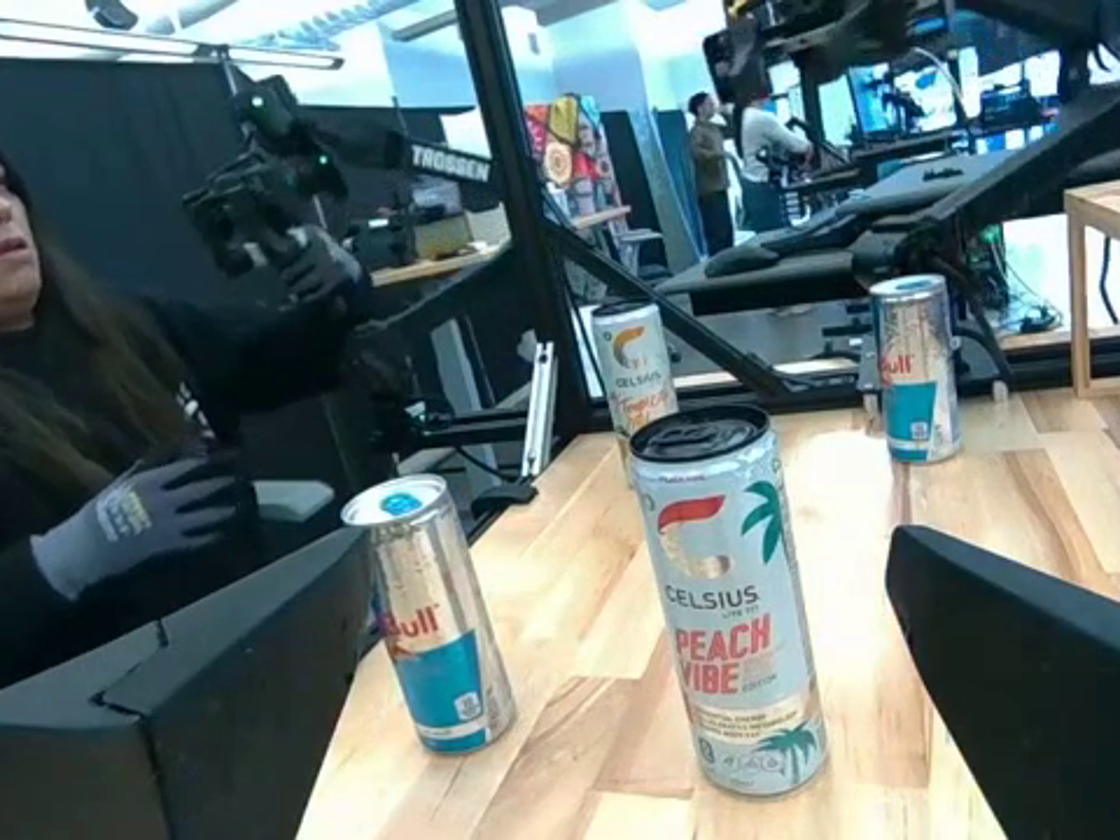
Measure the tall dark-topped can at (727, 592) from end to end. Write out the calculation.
True size ≈ 16.1 cm
Edges: (697, 411), (761, 793)
Size in the image = √((761 − 697)² + (793 − 411)²) = 387 px
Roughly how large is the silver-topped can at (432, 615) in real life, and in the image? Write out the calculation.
True size ≈ 14.3 cm
Edges: (390, 484), (475, 748)
Size in the image = √((475 − 390)² + (748 − 484)²) = 277 px
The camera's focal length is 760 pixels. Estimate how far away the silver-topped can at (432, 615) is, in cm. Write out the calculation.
Depth = focal length × true size ÷ size in the image = 760 × 14.3 ÷ 277 = 39.2 cm
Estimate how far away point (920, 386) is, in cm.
55.5
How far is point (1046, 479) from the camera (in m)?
0.508
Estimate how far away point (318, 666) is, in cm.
8.8
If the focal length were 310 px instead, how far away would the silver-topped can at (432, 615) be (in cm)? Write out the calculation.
Depth = focal length × true size ÷ size in the image = 310 × 14.3 ÷ 277 = 16.0 cm
